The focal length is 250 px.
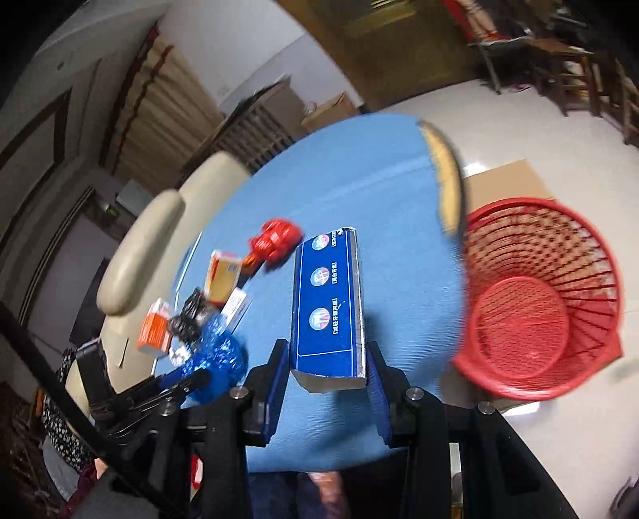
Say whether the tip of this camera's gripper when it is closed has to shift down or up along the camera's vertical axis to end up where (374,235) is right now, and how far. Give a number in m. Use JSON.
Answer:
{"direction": "up", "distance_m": 0.090}

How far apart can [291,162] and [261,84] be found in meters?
2.35

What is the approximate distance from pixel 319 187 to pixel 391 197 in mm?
183

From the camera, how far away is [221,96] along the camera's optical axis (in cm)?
212.1

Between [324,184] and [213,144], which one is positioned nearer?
[324,184]

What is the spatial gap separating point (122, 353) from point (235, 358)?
64.1 cm

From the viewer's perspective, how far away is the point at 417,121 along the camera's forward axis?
36.7 cm

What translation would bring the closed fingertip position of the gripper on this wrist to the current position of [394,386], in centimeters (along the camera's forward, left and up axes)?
(-4.7, -2.5, -0.2)

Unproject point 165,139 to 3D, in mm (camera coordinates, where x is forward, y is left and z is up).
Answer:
(2578, 2315, 2070)

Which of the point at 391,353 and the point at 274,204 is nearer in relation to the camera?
the point at 391,353

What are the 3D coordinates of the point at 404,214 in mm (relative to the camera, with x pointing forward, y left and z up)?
(267, -94, 77)

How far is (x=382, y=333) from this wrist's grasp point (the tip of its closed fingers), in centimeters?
9.5

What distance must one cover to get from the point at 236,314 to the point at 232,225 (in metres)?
0.37

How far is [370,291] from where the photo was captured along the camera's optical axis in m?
0.24

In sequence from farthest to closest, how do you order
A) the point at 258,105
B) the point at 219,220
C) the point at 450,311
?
the point at 258,105
the point at 219,220
the point at 450,311

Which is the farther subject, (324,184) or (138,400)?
(324,184)

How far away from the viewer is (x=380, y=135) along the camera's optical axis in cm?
41.1

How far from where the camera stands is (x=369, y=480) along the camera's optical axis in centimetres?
17.1

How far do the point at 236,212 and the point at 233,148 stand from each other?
6.277 ft

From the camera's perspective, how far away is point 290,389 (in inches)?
9.25

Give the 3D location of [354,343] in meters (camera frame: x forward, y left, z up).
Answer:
(0.114, -0.015, -0.030)

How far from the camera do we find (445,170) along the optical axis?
0.26 m

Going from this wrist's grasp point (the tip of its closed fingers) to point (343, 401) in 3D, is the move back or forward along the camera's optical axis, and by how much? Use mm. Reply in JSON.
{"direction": "forward", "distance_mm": 66}

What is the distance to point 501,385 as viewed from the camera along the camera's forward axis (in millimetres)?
158

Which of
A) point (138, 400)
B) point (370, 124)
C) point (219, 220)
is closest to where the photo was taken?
point (138, 400)

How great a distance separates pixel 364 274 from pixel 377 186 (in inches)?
5.92

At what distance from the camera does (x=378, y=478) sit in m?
0.17
